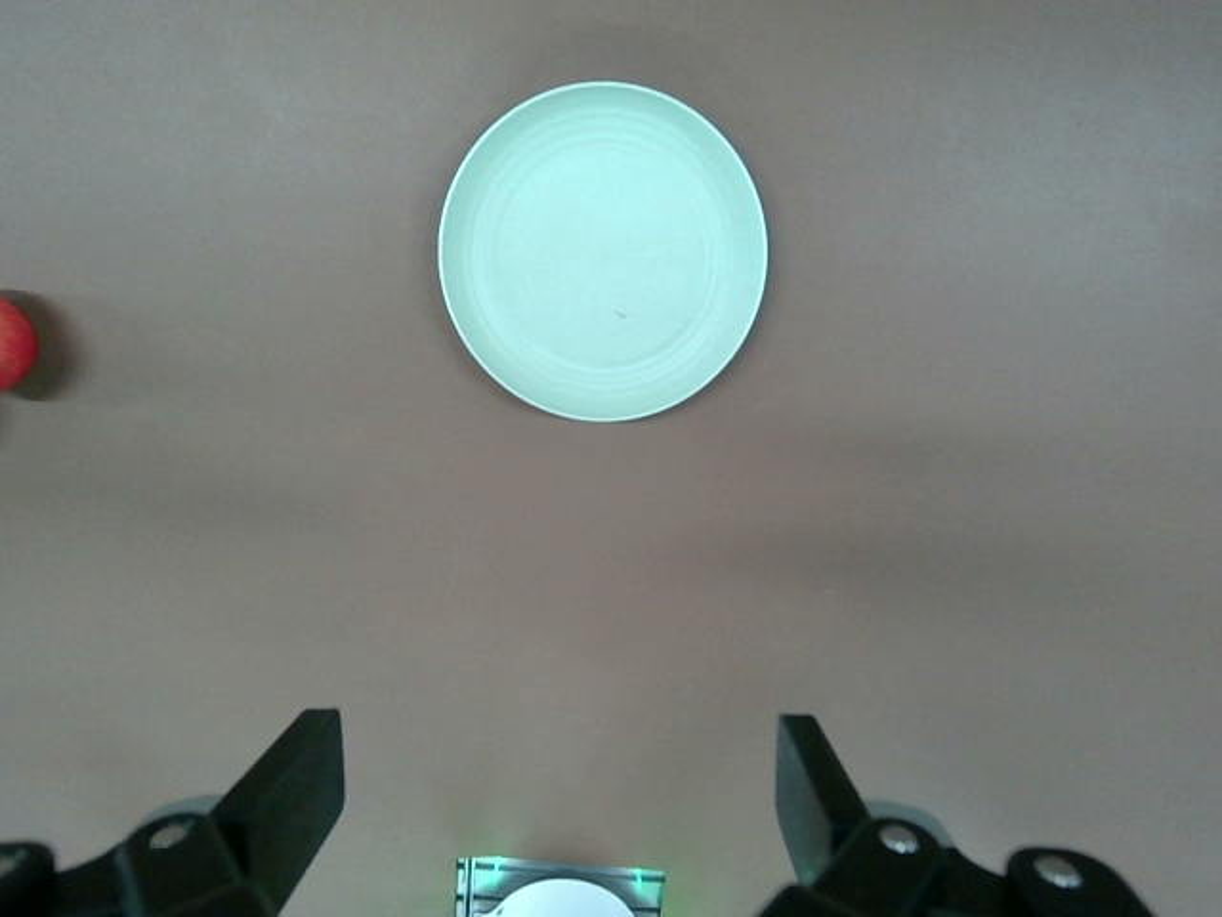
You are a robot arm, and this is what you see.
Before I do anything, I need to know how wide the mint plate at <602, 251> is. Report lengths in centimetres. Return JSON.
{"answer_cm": 22.8}

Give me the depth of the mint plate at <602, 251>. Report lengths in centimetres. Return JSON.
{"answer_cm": 52.4}

